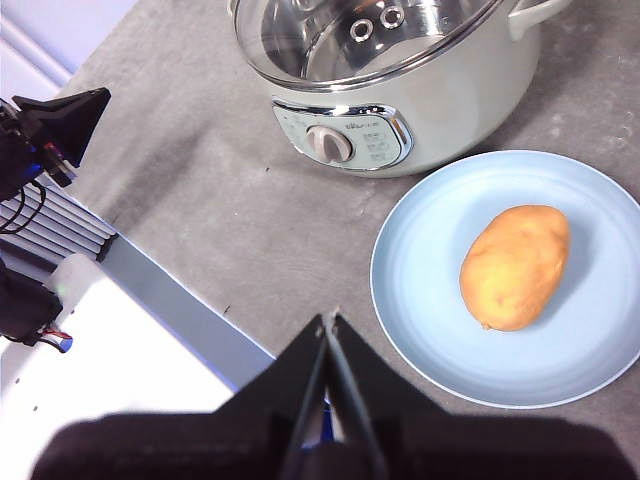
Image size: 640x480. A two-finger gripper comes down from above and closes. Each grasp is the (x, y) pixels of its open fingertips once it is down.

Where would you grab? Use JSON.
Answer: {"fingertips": [[465, 242], [570, 301]]}

